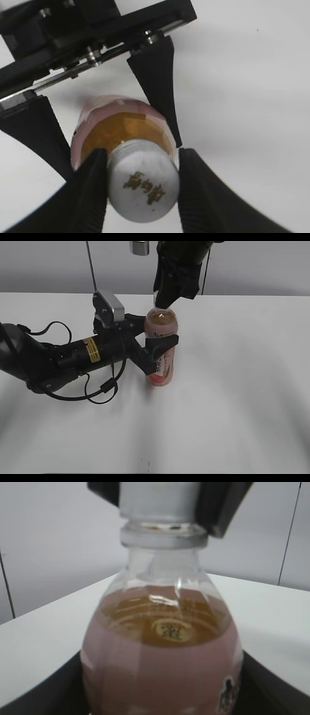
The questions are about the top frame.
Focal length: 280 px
Let me know the depth of the cap @ column 145, row 184. (in meters) A rough figure will do. Answer: Around 0.11 metres.
Next: the surface at column 22, row 230 or the surface at column 97, row 112, which is closer to the camera? Answer: The surface at column 22, row 230.
please estimate depth for the surface at column 13, row 232
(in meters) A rough figure will do. Answer: Around 0.07 metres.
How far does the camera sit from the surface at column 250, row 95, in meters? A rough figure will do. Answer: Around 0.35 metres.
